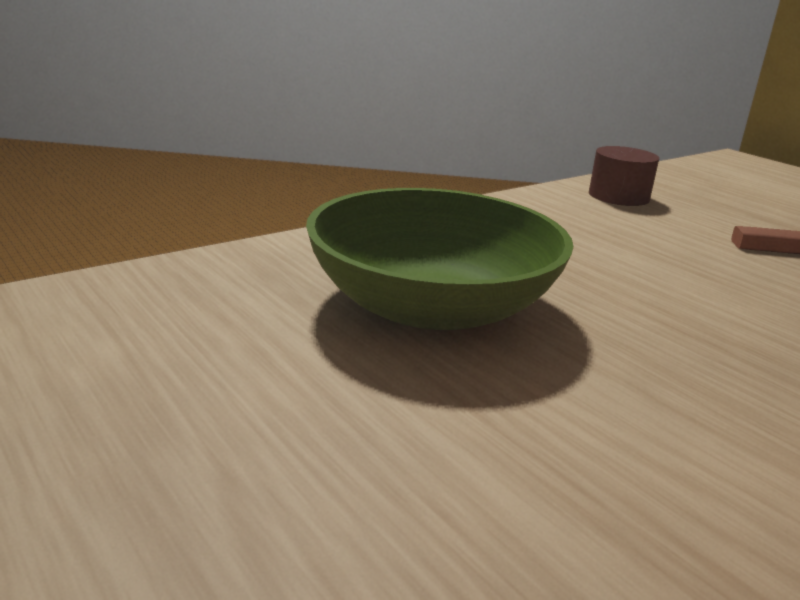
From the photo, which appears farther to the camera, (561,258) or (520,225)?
(520,225)

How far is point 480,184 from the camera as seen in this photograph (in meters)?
3.11

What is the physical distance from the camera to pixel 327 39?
2.99 metres

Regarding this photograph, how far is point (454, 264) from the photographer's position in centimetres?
29.5

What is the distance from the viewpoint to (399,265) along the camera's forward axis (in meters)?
0.29

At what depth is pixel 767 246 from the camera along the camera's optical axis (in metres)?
0.34

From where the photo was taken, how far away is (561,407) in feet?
0.71

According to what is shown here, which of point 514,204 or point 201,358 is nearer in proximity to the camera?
point 201,358

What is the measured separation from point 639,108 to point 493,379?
3.07 m

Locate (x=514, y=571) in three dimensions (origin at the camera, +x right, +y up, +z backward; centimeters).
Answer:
(2.5, -5.9, -15.8)

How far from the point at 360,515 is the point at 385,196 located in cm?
15.7

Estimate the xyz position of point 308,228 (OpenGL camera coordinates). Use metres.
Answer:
(-0.032, 0.025, -0.252)

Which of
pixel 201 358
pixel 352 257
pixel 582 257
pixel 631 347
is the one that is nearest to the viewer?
pixel 201 358

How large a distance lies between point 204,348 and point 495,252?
0.12m

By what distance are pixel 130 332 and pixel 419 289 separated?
97 millimetres

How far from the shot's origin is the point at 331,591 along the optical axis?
149mm

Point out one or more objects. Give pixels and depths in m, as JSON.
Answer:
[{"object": "cylinder", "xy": [623, 175], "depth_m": 0.392}]

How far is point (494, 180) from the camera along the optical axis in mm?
3176
